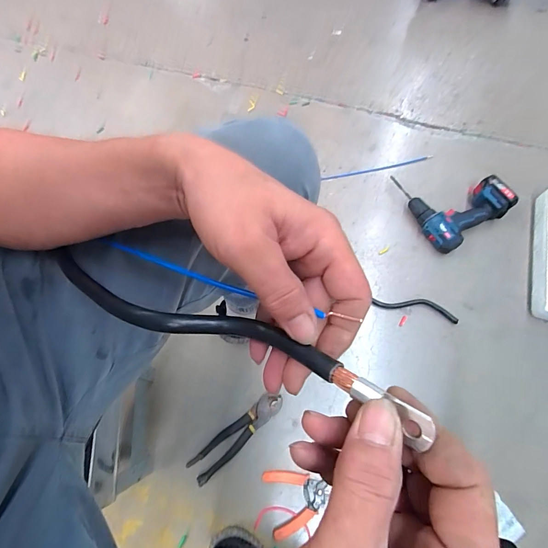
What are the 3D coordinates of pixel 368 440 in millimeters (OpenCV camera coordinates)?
(40, 71, 146)

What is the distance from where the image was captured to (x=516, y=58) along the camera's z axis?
1.04 m

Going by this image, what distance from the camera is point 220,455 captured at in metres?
0.68

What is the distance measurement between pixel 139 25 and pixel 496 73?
4.016 ft

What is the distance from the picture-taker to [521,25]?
1.08 m

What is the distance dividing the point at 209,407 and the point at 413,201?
26.56 inches

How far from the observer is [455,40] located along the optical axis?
1.09 metres

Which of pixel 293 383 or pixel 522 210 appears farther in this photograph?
pixel 522 210

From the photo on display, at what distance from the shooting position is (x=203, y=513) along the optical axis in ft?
2.21

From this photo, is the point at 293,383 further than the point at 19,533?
No

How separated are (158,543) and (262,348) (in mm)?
636

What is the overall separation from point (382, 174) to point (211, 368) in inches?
25.53

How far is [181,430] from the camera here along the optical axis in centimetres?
69.6

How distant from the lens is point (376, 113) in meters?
0.98

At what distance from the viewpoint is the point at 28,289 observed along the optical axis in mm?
336

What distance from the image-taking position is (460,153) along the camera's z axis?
932 millimetres

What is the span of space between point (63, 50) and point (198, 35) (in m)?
0.45

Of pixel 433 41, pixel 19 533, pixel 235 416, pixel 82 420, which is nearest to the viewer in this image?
pixel 19 533

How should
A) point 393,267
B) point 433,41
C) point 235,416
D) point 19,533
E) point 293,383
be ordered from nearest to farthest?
point 293,383
point 19,533
point 235,416
point 393,267
point 433,41

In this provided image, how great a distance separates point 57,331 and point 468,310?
0.79 metres

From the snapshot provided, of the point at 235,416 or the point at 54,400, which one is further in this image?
the point at 235,416

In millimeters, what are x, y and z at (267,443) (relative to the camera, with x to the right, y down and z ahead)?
(-13, 344, 698)

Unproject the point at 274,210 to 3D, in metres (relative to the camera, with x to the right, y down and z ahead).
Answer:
(0.000, -0.034, 0.184)
